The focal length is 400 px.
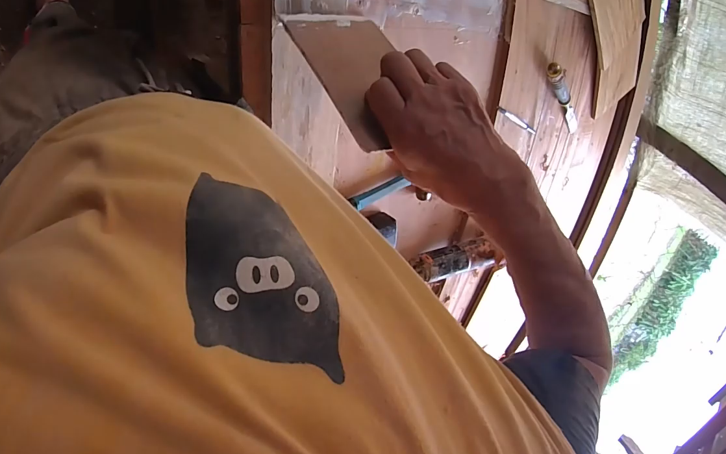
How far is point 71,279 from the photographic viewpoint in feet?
0.449

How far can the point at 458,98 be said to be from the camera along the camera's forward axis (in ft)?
0.993

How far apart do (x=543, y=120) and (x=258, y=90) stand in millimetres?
581

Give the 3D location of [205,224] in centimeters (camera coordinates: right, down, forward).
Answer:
(-7.5, -0.1, 18.1)

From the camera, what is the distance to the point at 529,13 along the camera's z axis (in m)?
0.543

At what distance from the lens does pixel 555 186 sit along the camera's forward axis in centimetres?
90.5

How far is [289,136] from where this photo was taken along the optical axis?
0.453m

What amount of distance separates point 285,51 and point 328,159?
0.516ft

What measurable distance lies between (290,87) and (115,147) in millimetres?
249

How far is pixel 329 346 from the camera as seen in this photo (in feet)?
0.565

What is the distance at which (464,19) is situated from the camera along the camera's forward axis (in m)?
0.502

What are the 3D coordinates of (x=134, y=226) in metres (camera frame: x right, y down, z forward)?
(-0.112, 0.001, 0.173)

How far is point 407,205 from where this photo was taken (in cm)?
64.5

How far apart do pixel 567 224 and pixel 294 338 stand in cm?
111.8

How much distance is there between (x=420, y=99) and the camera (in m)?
0.294

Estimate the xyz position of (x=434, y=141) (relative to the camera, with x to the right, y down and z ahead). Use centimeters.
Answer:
(5.6, -6.3, 29.8)
